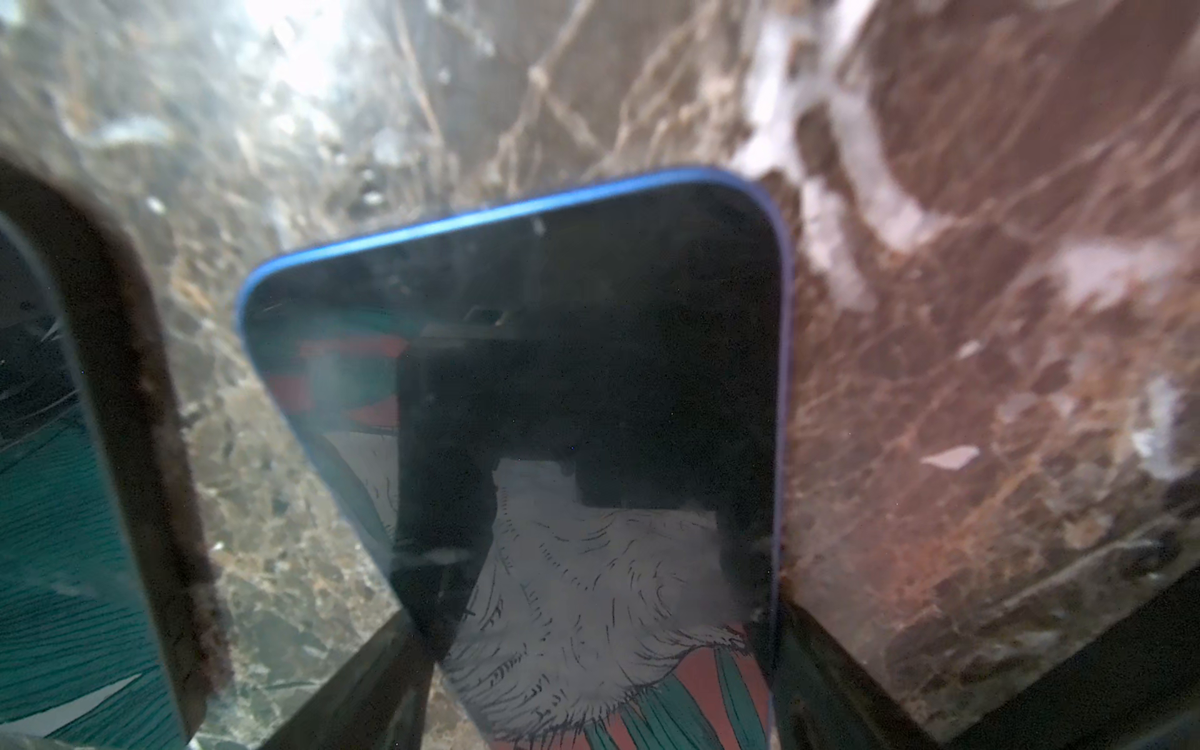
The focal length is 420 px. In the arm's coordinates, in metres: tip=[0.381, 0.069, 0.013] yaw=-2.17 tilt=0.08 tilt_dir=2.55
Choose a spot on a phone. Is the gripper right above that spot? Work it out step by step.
Phone: at (522, 365)
Where the gripper would land: (597, 625)
Error right in the picture ~ -0.012 m
Error up in the picture ~ 0.063 m
Picture right, in the arm's axes = (cos(yaw), sin(yaw)) = (cos(-2.17), sin(-2.17)) = (-0.564, -0.826)
Picture up, in the arm's axes = (-sin(yaw), cos(yaw)) = (0.826, -0.564)
Move = error right * picture right + error up * picture up = -0.012 * (-0.564, -0.826) + 0.063 * (0.826, -0.564) = (0.059, -0.026) m
Goal = tip + move = (0.381, 0.069) + (0.059, -0.026) = (0.440, 0.043) m
Length of the move = sqrt(0.059**2 + (-0.026)**2) = 0.064 m
Lined up (within 0.02 m)? 0.064 >= 0.02, so no
